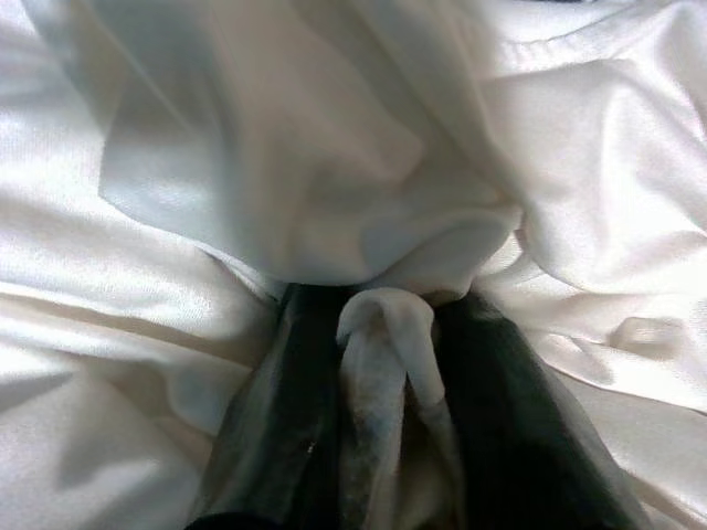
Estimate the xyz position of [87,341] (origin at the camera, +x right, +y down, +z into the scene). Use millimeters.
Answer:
(-44, 14, 74)

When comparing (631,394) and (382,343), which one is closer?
(382,343)

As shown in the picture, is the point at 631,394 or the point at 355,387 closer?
the point at 355,387

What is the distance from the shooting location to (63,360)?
0.242 feet

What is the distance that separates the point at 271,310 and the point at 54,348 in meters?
0.04

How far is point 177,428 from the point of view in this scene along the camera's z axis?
75 mm

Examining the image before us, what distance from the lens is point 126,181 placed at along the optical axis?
73 mm

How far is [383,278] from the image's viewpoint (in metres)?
0.07

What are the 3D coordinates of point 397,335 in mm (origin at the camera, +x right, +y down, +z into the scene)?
(6, 10, 61)

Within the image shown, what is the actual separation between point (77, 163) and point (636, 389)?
0.373ft

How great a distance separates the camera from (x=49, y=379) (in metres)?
0.07

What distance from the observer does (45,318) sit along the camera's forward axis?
7.2 centimetres

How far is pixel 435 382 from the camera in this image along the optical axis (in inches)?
2.54

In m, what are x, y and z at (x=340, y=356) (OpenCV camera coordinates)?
(-0.002, 0.014, 0.066)

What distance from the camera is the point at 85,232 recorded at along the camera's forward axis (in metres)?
0.07

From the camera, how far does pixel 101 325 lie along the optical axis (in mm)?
75

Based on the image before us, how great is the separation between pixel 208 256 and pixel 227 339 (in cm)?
1.5

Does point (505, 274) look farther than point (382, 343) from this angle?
Yes

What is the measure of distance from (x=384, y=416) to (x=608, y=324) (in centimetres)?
5.8

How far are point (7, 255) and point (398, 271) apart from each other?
0.06 m

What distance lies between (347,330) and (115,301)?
4.0 cm
